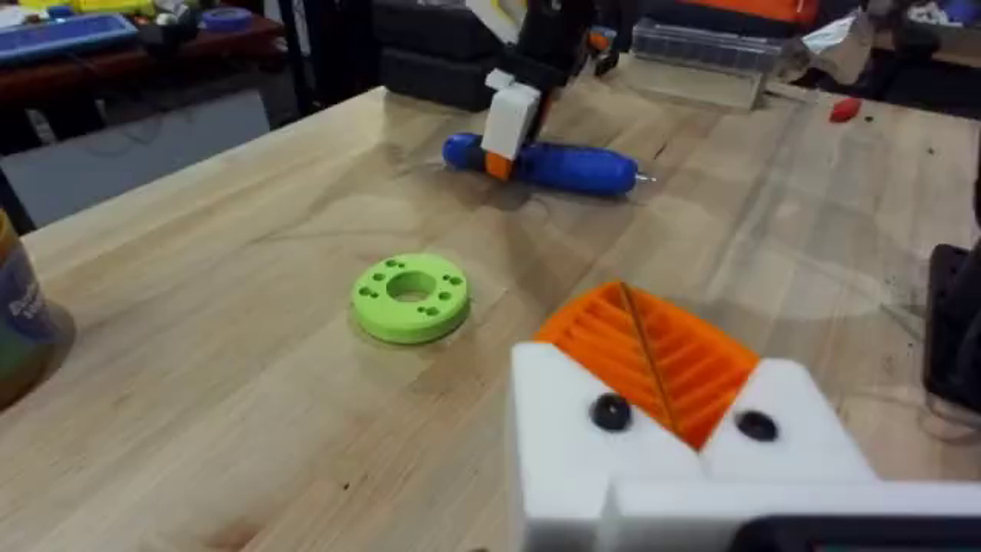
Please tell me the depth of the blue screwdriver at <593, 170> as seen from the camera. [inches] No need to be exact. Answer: 22 inches.
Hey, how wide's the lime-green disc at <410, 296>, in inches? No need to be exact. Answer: 3 inches.
